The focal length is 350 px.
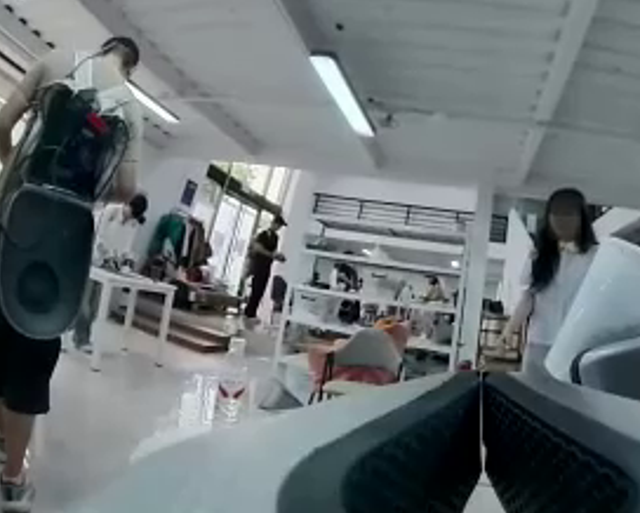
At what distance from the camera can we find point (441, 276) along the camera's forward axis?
12.603 feet

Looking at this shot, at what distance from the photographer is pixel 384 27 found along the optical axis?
7.447 ft

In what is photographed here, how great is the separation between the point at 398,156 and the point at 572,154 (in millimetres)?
2221

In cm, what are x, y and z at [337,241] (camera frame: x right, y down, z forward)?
(20.8, -18.4, 449.1)

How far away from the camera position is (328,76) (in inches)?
99.10

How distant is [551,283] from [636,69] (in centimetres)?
189.9

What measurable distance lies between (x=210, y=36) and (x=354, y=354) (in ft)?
9.59

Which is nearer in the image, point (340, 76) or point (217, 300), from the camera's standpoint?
point (340, 76)

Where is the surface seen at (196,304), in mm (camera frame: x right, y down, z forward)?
(-1932, 755, 5964)

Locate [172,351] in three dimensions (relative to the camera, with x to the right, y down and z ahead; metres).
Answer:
(-1.702, 1.078, 4.322)

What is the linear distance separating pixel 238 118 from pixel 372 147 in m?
1.81

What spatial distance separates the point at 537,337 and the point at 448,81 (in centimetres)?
228.1

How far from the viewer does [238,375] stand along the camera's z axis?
2.600 ft

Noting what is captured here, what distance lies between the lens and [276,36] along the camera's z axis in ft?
9.07

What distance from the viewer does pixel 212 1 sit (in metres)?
2.53

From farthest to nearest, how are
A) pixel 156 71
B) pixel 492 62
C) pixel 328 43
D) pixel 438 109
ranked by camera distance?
1. pixel 156 71
2. pixel 438 109
3. pixel 328 43
4. pixel 492 62

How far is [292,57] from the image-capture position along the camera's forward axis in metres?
3.00

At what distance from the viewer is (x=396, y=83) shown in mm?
2927

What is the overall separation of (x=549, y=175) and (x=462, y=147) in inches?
49.31

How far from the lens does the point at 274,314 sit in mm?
5607

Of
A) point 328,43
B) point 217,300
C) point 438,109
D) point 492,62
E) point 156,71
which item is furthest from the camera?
point 217,300

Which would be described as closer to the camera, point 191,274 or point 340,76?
point 340,76

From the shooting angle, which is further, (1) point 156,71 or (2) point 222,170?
(2) point 222,170
